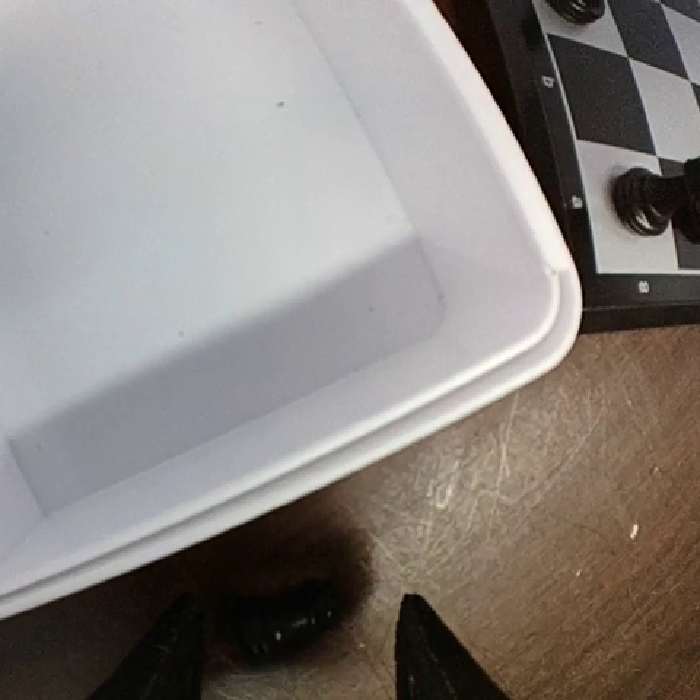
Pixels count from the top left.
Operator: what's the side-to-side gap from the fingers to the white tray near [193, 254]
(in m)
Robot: left: 0.022 metres
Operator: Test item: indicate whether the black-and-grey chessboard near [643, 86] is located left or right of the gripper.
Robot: right
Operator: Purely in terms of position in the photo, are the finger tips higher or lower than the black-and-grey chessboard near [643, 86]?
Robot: lower
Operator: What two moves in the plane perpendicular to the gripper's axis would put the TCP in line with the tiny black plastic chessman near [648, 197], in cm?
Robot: right: 8.0 centimetres, then up: 8.5 centimetres
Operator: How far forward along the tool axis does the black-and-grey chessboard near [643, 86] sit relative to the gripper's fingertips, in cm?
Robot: 6.2 centimetres
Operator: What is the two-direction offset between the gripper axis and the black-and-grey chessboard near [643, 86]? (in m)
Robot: right: 0.097 metres, then up: 0.117 metres
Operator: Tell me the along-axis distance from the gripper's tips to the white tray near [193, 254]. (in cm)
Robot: 3.4 centimetres
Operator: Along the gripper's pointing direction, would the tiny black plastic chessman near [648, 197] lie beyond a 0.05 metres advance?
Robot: no
